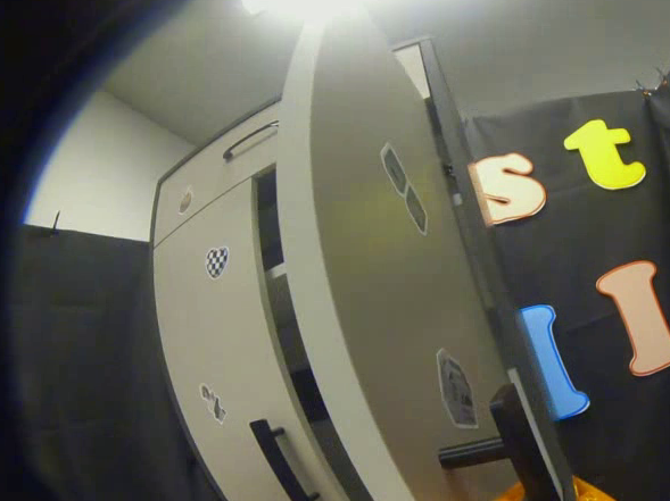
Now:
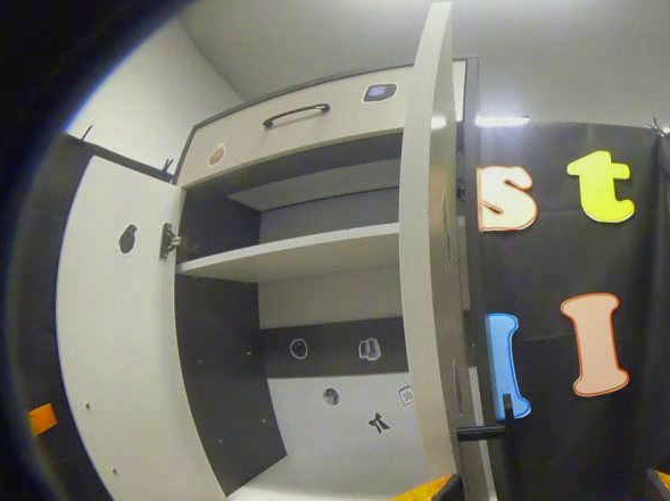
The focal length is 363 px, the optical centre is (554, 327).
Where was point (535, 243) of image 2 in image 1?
[552, 226]
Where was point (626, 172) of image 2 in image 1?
[625, 135]
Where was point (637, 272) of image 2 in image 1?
[667, 232]
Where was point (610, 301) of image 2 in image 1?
[646, 269]
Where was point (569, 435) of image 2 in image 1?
[636, 421]
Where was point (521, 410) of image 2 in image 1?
[577, 405]
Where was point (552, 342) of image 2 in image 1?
[596, 325]
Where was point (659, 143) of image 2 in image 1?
[649, 102]
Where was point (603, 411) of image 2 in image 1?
[667, 388]
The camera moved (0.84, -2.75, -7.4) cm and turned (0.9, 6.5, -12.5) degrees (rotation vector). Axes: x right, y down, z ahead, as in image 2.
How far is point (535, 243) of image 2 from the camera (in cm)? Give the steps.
In image 1: (552, 226)
Lens distortion: too large to triangulate
Estimated depth ≈ 97.9 cm
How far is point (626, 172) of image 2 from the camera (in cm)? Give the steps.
In image 1: (625, 135)
Lens distortion: too large to triangulate
Estimated depth ≈ 105.9 cm
